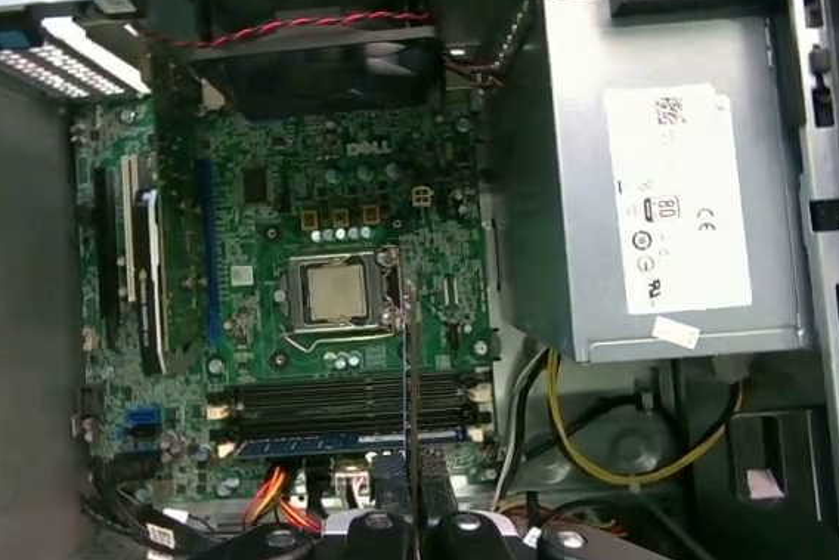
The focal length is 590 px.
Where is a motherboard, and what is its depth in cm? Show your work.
Location: (254, 251)
Opposite edges: (83, 286), (484, 275)
Apparent size = √((484 - 83)² + (286 - 275)²) = 401 px
True size ≈ 24.0 cm
Depth = focal length · true size / apparent size = 590 · 24.0 / 401 = 35.3 cm
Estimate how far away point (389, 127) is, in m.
0.350
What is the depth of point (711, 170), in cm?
20.2
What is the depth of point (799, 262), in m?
0.198
